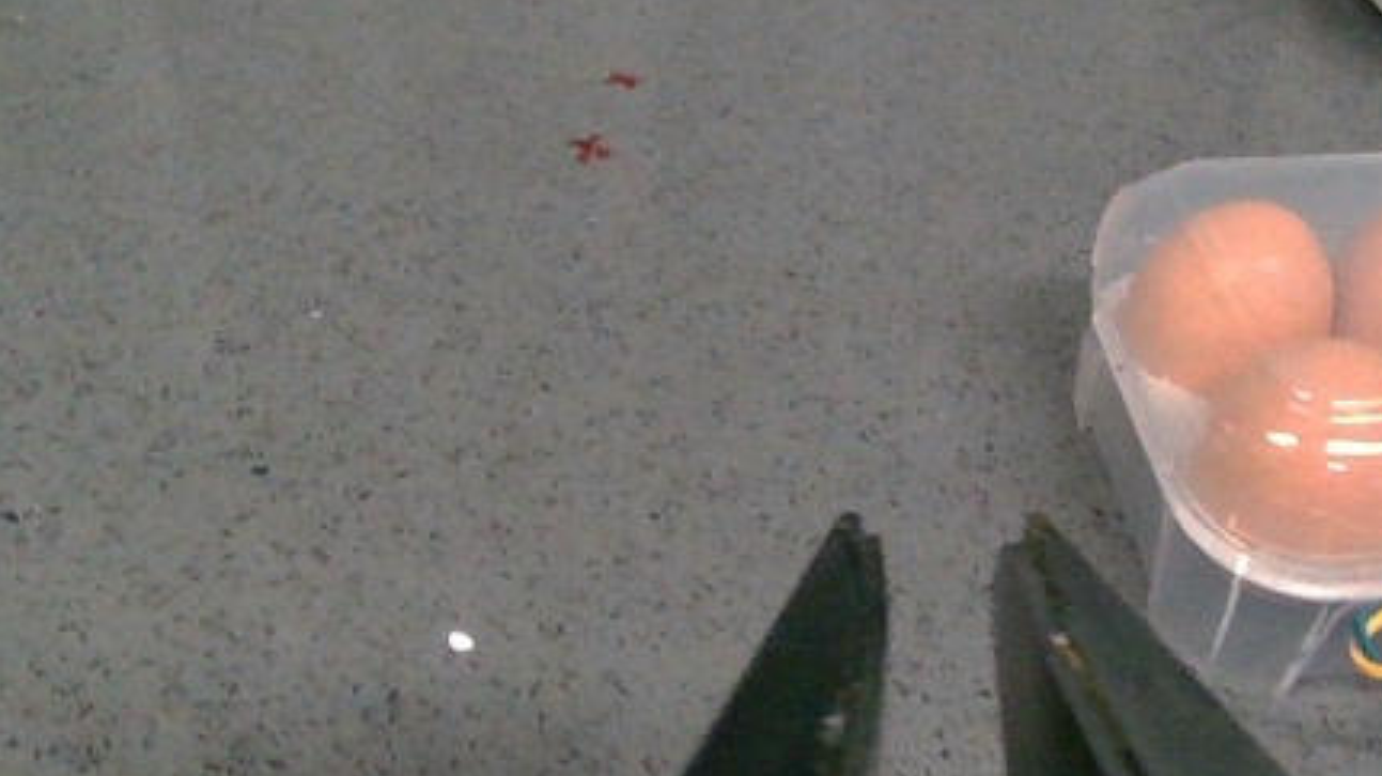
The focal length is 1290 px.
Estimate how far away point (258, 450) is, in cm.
28.3
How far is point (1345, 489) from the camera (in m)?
0.22
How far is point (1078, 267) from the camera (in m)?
0.36
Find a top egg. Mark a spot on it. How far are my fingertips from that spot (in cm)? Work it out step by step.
Where the fingertips would meet: at (924, 562), depth ≈ 10.2 cm
Top egg: at (1239, 286), depth ≈ 26.1 cm
Forward = object depth - fingertip depth = 26.1 - 10.2 = 15.9 cm
Right of the fingertips ≈ 7.8 cm
Down from the fingertips ≈ -2.2 cm
Total distance = √(forward² + right² + down²) = √(15.9² + 7.8² + (-2.2)²) = 17.8 cm
